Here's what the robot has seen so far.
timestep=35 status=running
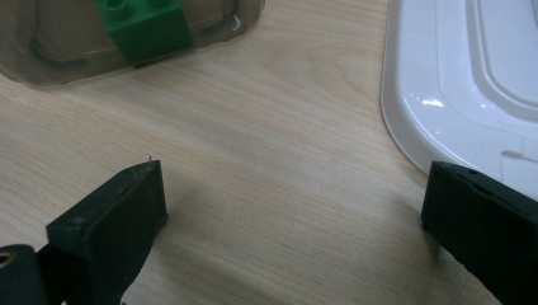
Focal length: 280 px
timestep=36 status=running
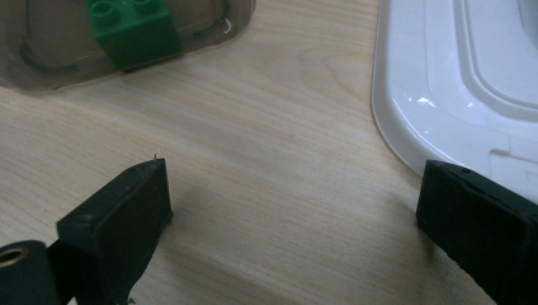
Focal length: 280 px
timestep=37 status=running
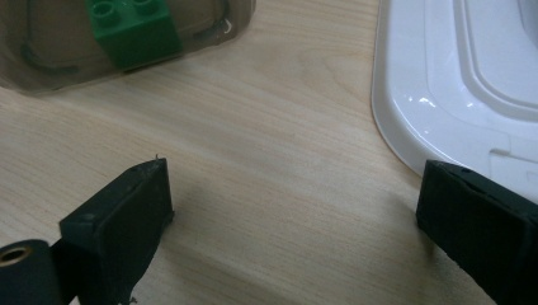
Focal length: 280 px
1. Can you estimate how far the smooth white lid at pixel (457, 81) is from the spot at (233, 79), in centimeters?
9.7 centimeters
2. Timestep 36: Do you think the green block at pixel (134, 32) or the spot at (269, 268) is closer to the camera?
The spot at (269, 268)
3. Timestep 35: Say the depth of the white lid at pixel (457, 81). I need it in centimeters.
11.3 centimeters
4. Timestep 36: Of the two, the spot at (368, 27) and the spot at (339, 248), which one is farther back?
The spot at (368, 27)
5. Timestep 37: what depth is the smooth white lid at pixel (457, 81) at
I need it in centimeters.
11.6 centimeters
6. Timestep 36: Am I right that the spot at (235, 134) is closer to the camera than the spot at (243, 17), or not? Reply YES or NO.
YES
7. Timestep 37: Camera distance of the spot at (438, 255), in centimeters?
9.1 centimeters
